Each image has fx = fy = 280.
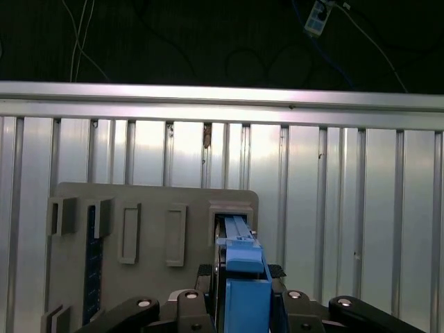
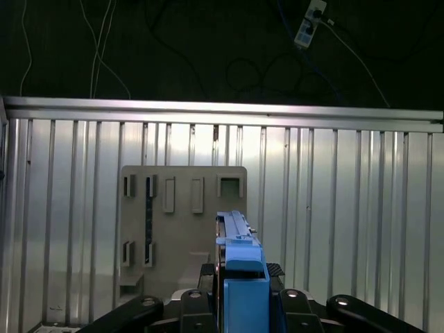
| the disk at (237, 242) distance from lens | 14.4 centimeters |
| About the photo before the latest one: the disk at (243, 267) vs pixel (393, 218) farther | Pixel (393, 218) |
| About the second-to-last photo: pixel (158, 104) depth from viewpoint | 28.8 centimeters |
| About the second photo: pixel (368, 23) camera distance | 129.5 centimeters |
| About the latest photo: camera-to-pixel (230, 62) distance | 129.2 centimeters |
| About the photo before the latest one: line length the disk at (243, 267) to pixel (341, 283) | 20.5 centimeters |
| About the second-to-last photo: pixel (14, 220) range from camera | 28.6 centimeters |
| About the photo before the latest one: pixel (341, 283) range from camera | 28.0 centimeters |
